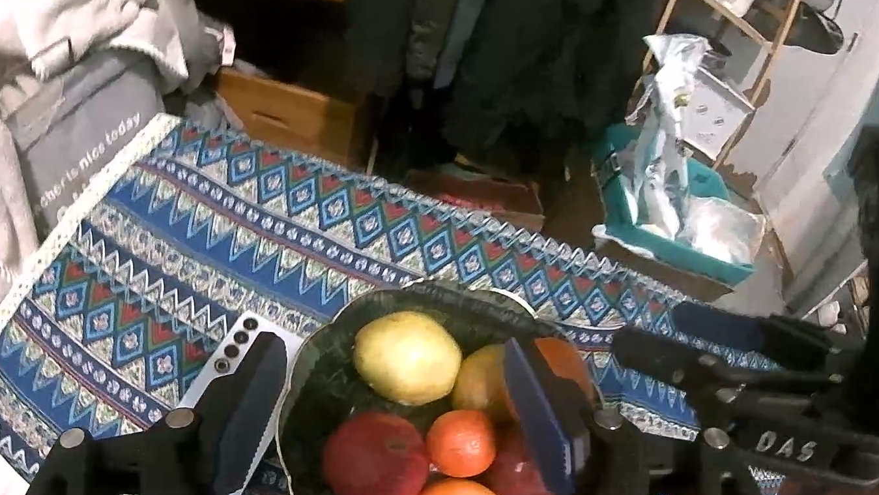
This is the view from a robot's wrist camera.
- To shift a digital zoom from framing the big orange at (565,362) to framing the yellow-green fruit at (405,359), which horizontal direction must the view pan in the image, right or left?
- left
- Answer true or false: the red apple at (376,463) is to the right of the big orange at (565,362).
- false
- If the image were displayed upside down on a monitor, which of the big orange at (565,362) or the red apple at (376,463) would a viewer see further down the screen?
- the big orange
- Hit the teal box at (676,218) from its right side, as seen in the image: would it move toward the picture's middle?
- yes
